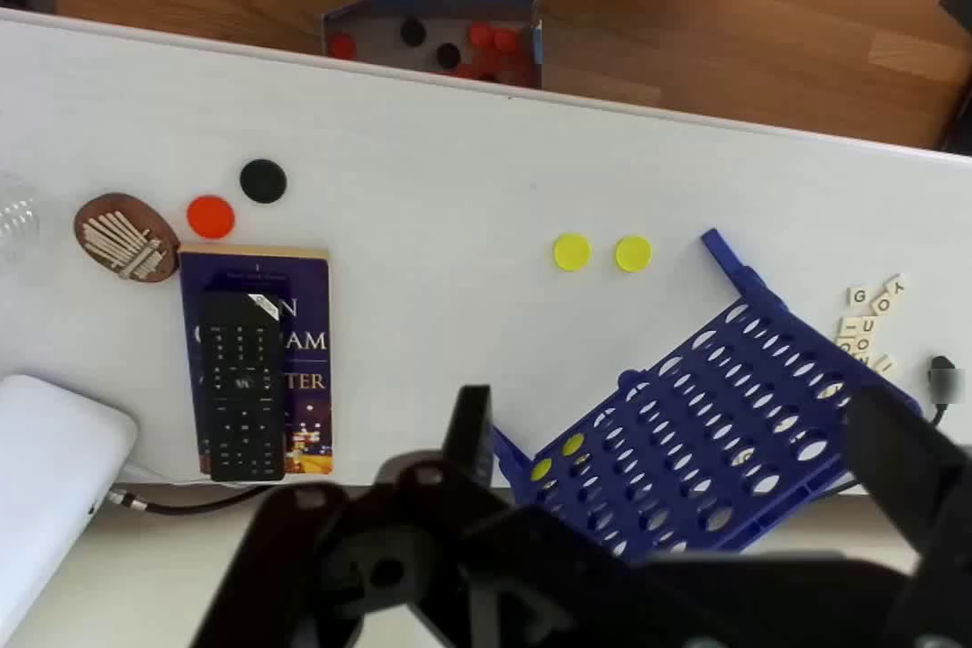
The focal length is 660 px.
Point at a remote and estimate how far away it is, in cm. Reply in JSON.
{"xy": [241, 395], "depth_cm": 53.4}
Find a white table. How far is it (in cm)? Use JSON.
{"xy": [437, 269], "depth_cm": 55.0}
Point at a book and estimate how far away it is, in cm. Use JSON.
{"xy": [307, 405], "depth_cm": 56.9}
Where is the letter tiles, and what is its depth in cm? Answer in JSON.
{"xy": [860, 296], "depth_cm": 61.7}
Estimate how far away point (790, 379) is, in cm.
43.5
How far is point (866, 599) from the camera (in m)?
0.09
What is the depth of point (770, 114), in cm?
120.6
